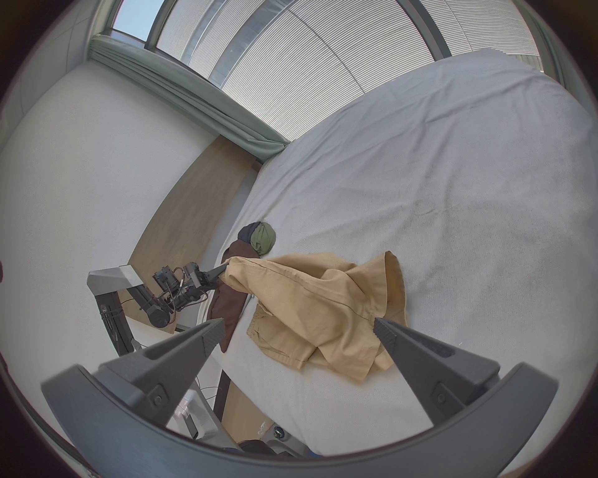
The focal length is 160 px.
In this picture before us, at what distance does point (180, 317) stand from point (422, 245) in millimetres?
1177

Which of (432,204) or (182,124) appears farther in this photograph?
(182,124)

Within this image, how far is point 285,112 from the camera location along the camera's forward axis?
102.4cm

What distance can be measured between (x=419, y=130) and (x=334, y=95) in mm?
882

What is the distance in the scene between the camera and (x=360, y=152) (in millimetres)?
468

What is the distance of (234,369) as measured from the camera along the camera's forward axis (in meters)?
0.395

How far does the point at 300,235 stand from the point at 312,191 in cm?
17.8

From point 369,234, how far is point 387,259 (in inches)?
4.48

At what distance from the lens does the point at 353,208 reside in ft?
1.242

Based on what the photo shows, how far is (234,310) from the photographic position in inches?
19.96

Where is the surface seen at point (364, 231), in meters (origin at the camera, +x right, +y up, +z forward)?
(0.138, 0.015, 0.325)

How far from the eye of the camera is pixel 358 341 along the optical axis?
18.9cm

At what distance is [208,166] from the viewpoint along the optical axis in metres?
1.058

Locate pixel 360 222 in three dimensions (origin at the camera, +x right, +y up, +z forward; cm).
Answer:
(13.7, 3.8, 34.4)

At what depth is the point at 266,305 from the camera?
316 mm

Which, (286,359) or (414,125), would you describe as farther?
(414,125)

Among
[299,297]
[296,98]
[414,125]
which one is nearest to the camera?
[299,297]

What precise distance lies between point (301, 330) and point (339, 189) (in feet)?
1.234

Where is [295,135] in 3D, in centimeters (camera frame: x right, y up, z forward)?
(-2.5, 85.6, 119.1)

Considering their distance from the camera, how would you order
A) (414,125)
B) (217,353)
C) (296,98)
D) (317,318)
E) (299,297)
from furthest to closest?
(296,98), (217,353), (414,125), (299,297), (317,318)

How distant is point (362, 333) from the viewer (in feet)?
0.632

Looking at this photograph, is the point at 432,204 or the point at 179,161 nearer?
the point at 432,204

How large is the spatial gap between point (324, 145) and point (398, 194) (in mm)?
524
